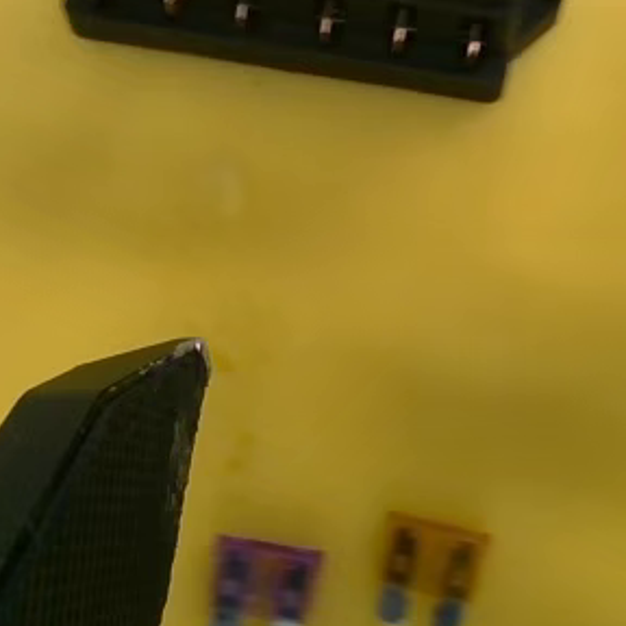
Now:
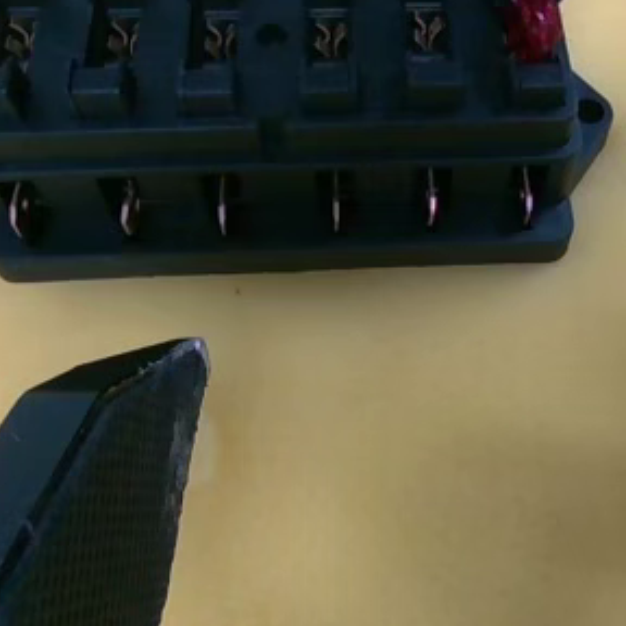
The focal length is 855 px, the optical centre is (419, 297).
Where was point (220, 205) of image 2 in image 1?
[241, 4]
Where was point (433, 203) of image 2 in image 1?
[400, 35]
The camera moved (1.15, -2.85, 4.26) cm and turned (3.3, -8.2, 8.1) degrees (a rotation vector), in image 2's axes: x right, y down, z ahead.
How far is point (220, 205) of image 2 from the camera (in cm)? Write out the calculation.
In image 1: (241, 4)
Lens distortion: small
Without the rotation = (241, 4) rotated by (-3.3, 8.2, -8.1) degrees = (333, 82)
Parallax in y = 82 - 205 = -123 px
Pixels from centre = 82 - 297 = -215 px
Depth = (focal length * move down - pixels from centre * move ahead) / parallax = (855 * (-2.85) - (-215) * 4.26) / (-123) = (-2436.75 - (-915.9)) / (-123) = -1520.85 / (-123) = 12.4 cm
